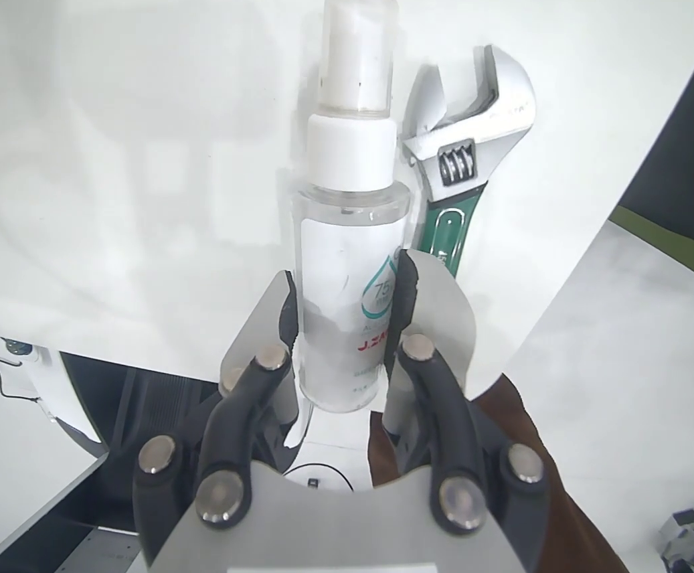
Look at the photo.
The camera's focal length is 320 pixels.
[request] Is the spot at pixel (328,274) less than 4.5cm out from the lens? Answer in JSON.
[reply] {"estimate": false}
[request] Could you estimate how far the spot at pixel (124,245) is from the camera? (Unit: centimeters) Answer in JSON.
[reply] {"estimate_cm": 14.6}
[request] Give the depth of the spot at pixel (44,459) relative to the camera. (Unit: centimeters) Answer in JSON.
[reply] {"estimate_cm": 129.4}
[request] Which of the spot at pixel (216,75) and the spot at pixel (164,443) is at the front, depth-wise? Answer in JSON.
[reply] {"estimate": "spot at pixel (164,443)"}
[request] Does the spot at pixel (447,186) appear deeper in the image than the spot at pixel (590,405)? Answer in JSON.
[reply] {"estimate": false}
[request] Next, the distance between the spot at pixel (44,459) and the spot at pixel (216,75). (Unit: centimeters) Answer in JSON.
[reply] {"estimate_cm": 190.4}
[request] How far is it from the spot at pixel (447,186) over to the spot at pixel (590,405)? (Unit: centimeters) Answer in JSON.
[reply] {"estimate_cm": 134.5}
